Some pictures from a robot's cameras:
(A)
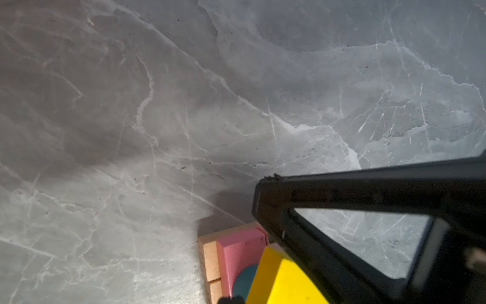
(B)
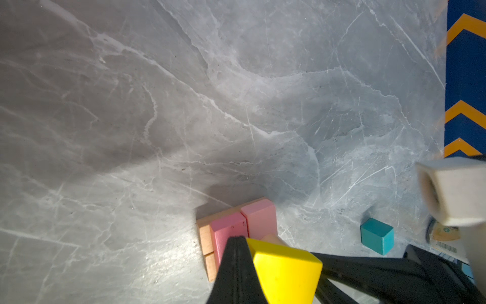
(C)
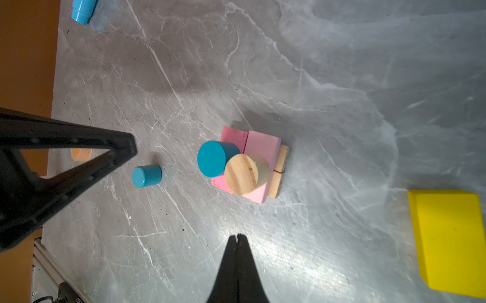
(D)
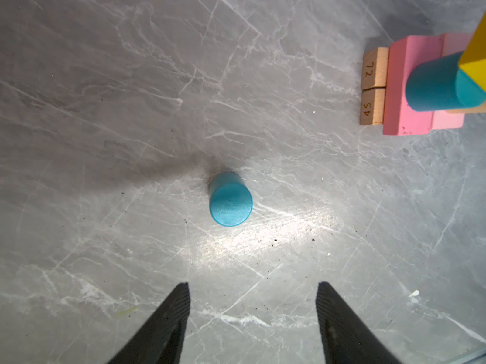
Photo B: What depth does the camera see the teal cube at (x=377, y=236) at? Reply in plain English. That's 25 cm.
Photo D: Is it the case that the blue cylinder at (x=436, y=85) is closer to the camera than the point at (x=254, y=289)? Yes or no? Yes
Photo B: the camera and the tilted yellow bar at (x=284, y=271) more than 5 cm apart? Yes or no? Yes
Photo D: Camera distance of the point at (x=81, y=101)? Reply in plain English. Around 13 cm.
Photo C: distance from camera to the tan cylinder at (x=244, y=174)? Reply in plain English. Maybe 13 cm.
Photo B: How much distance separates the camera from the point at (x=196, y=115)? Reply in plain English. Looks like 15 cm.
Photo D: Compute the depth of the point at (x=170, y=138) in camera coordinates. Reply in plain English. 15 cm.
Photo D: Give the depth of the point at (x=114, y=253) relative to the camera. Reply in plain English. Roughly 16 cm.
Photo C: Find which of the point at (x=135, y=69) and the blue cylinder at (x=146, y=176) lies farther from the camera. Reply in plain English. The point at (x=135, y=69), it's more distant.
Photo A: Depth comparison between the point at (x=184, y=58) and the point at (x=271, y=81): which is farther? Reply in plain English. Probably the point at (x=271, y=81).
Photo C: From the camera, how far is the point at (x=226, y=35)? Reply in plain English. Roughly 21 cm.
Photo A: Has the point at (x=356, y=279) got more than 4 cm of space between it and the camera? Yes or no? Yes
